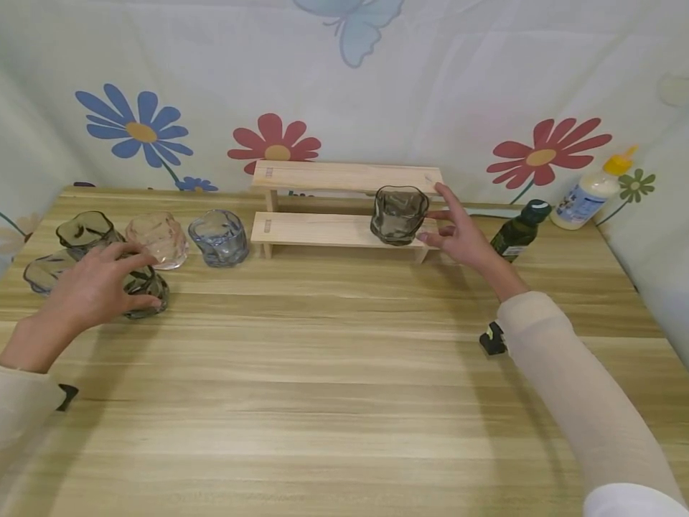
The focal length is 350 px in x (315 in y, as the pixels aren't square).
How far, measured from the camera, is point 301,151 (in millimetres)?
573

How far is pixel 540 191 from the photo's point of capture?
0.66 meters

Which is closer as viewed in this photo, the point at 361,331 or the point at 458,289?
the point at 361,331

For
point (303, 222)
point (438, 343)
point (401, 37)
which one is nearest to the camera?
point (401, 37)

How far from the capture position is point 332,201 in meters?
0.67

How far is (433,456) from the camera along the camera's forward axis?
16.43 inches

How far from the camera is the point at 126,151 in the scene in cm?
57.3

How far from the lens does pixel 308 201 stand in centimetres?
66.4

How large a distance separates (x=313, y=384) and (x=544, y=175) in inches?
21.44

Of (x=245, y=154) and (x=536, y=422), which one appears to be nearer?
(x=536, y=422)

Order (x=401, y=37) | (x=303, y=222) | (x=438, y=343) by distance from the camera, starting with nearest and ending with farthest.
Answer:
(x=401, y=37) → (x=438, y=343) → (x=303, y=222)

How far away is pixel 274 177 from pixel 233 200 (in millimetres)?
161

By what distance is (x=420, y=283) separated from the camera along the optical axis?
571 mm

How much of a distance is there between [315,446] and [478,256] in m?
0.34

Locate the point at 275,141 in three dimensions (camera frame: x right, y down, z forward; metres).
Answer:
(-0.109, -0.204, 0.552)

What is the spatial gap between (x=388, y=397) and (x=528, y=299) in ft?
0.71

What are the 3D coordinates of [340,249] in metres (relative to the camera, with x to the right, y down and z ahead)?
(-0.008, -0.016, 0.589)

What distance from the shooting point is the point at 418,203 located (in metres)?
0.53

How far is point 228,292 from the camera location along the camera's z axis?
529mm

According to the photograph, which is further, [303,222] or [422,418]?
[303,222]

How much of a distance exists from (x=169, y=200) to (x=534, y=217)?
620mm

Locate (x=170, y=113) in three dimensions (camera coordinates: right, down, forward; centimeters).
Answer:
(-25.2, -23.2, 49.9)

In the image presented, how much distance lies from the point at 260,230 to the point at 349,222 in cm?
14.2
